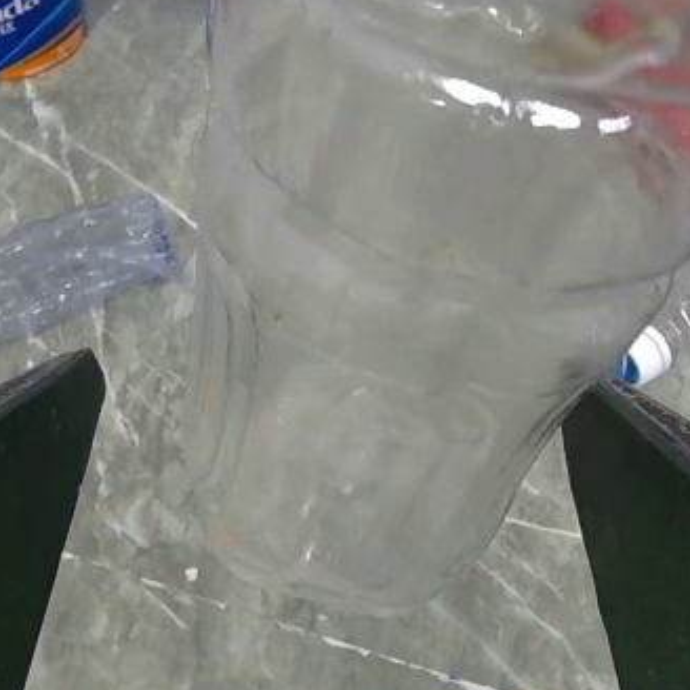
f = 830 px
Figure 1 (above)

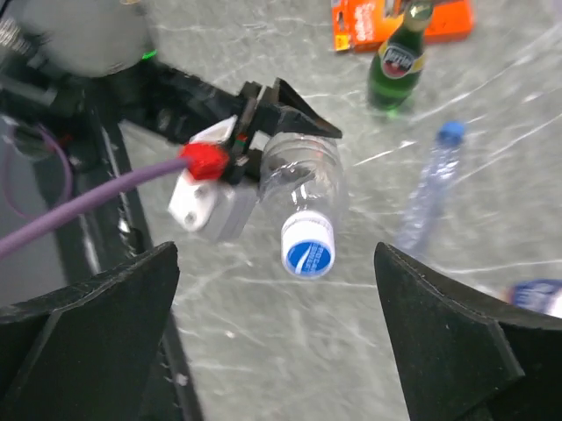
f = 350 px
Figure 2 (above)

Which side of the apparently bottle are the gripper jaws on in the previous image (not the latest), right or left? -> right
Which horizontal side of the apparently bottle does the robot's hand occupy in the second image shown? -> left
